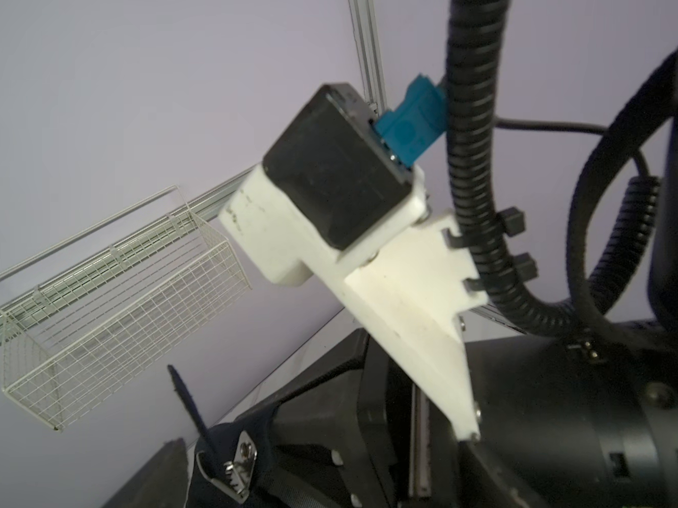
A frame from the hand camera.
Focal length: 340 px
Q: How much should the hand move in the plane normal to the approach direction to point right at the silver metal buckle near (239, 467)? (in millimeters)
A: Aligning the claw with the silver metal buckle near (239, 467) in the end effector's frame takes 35 mm to the left and 39 mm down.
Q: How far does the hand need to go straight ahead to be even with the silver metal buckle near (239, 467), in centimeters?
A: The silver metal buckle near (239, 467) is 2.5 cm ahead.
